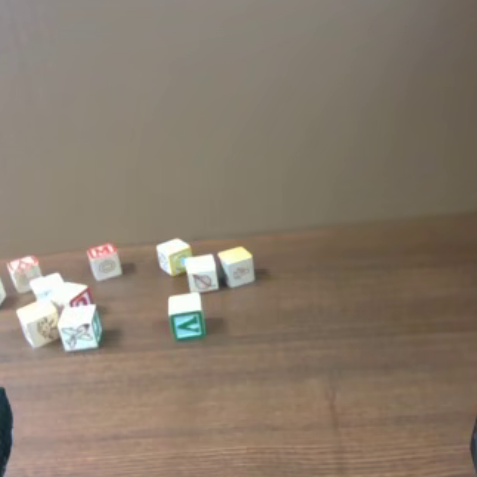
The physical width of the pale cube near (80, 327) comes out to 3.5 centimetres.
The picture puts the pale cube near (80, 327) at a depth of 43.2 centimetres.
